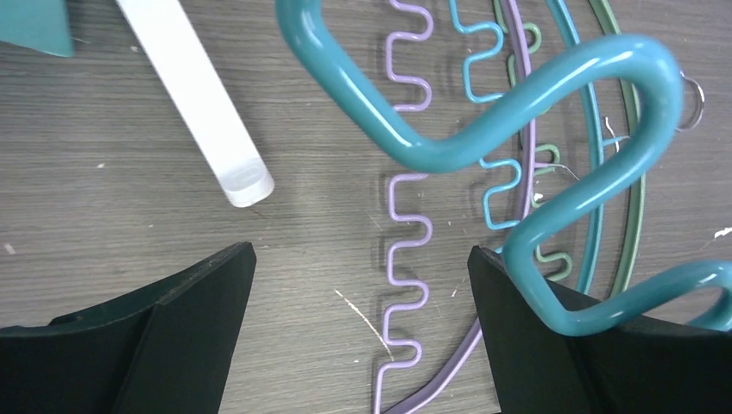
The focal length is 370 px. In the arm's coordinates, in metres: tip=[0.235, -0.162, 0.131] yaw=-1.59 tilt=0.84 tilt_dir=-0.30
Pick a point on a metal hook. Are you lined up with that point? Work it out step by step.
Metal hook: at (690, 125)
Spot straight below the gripper: (311, 222)
Gap right in the picture ≈ 0.354 m
Gap up in the picture ≈ 0.083 m
Picture right, in the arm's axes = (cos(yaw), sin(yaw)) = (cos(-1.59), sin(-1.59)) = (-0.019, -1.000)
Picture up, in the arm's axes = (-sin(yaw), cos(yaw)) = (1.000, -0.019)
Move = gap right · picture right + gap up · picture up = 0.354 · (-0.019, -1.000) + 0.083 · (1.000, -0.019) = (0.076, -0.356) m
Goal = tip + move = (0.235, -0.162) + (0.076, -0.356) = (0.311, -0.518) m
Length of the move = √(0.076² + (-0.356)²) = 0.364 m
Lined up (within 0.02 m)? 0.364 ≥ 0.02, so no
